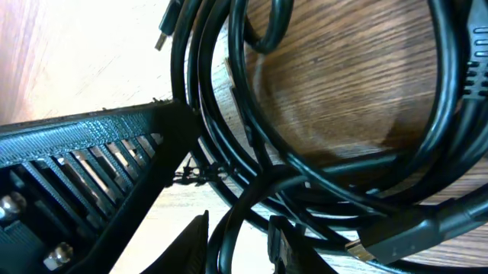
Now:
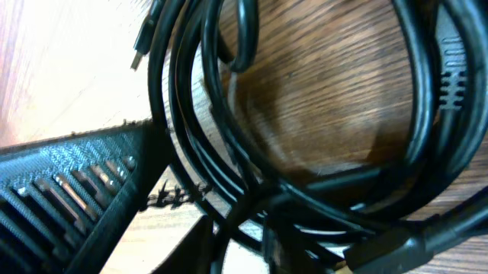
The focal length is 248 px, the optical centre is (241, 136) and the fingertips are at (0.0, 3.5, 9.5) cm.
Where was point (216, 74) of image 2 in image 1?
[241, 54]
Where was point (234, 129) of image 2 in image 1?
[256, 110]
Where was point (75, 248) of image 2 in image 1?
[108, 217]
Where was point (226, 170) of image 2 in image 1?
[241, 152]
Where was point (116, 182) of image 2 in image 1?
[145, 157]
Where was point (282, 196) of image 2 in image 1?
[297, 179]
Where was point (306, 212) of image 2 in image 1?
[321, 196]
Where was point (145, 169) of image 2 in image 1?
[171, 146]
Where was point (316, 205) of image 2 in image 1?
[331, 188]
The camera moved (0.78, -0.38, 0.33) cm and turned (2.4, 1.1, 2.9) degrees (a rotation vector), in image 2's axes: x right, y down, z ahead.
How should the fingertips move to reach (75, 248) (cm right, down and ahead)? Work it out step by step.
Same point in image 1: (108, 217)
Lens distortion: small
Without the rotation = (108, 217) rotated by (-2.4, -1.1, -2.9) degrees = (104, 237)
Parallax in x = 104 - 75 = 29 px
Pixels from centre = 104 - 241 = -137 px
Depth = (focal length × move right - pixels from centre × move ahead) / parallax = (248 × 0.78 - (-137) × 0.33) / 29 = (193.44 - (-45.21)) / 29 = 238.65 / 29 = 8.2 cm
Right of the camera = (x - centre x) × depth / focal length = (75 - 241) × 8.2 / 248 = -5.5 cm
Down from the camera = (y - centre y) × depth / focal length = (248 - 136) × 8.2 / 248 = 3.7 cm
Offset = (right, down, depth) - fingertips = (-5.5, 3.7, 8.2) - (0.0, 3.5, 9.5) = (-5.5, 0.2, -1.3) cm
Between the fingers? no
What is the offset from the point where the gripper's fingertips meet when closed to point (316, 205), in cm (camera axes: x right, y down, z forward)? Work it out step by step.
Same point in image 1: (331, 188)
Lens distortion: small, but there's too little parallax to triangulate reliably
Depth ≈ 9.4 cm
Right of the camera = (x - centre x) × depth / focal length = (316 - 241) × 9.4 / 248 = 2.8 cm
Down from the camera = (y - centre y) × depth / focal length = (205 - 136) × 9.4 / 248 = 2.6 cm
Offset = (right, down, depth) - fingertips = (2.8, 2.6, 9.4) - (0.0, 3.5, 9.5) = (2.8, -0.9, -0.1) cm
Between the fingers? maybe
